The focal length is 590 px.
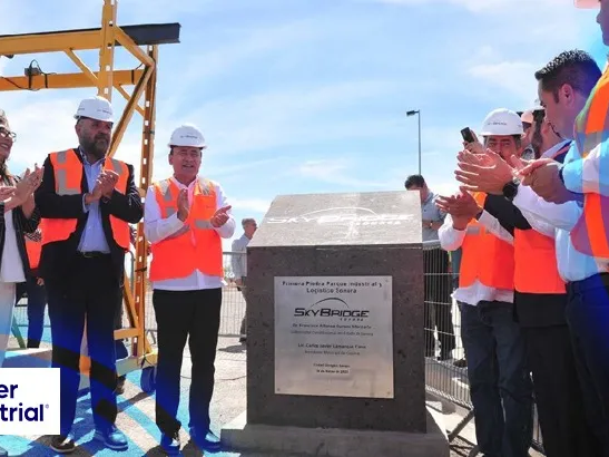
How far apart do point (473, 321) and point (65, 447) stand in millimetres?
2755

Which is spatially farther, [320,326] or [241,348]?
[241,348]

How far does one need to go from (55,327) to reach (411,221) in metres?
2.56

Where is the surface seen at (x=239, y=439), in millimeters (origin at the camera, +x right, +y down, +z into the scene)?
(-430, 1404, 3919)

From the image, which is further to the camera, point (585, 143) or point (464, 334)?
point (464, 334)

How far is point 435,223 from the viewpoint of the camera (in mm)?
7226

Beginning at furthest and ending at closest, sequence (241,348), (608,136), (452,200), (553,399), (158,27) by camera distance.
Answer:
(241,348), (158,27), (452,200), (553,399), (608,136)

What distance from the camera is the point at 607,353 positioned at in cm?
242

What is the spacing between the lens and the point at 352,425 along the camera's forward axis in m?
3.85

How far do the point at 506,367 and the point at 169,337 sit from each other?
2199 mm

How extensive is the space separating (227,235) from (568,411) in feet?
7.97

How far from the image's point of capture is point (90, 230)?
409 centimetres

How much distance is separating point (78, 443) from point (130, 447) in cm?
39

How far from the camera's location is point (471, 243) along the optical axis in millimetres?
3797

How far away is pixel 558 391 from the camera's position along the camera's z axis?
9.71ft

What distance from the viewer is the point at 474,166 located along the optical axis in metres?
2.78

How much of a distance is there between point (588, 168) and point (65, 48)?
5.70 metres

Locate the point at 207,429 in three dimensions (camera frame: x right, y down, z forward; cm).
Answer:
(-69, 143, 417)

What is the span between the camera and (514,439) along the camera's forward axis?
11.2ft

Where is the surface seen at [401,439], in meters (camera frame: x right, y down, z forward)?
(0.60, 1.31, 3.70)

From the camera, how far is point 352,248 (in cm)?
389

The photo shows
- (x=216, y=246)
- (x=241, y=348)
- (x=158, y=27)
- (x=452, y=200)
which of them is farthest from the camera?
(x=241, y=348)
